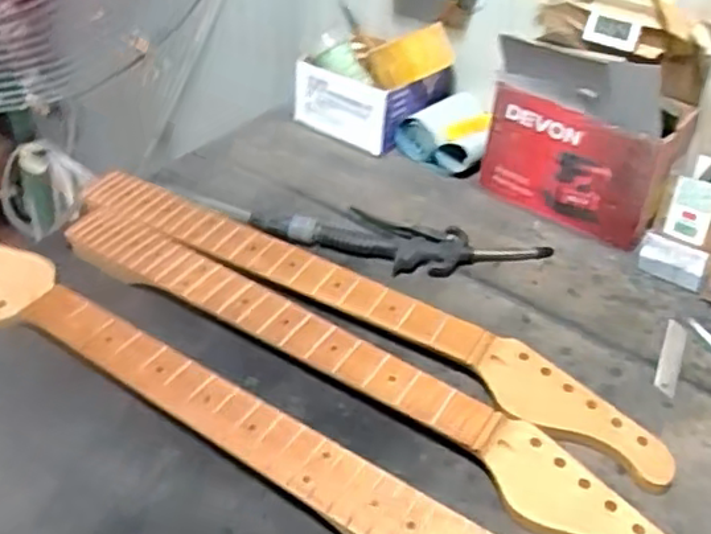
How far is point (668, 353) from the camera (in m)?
0.731
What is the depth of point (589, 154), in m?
0.807
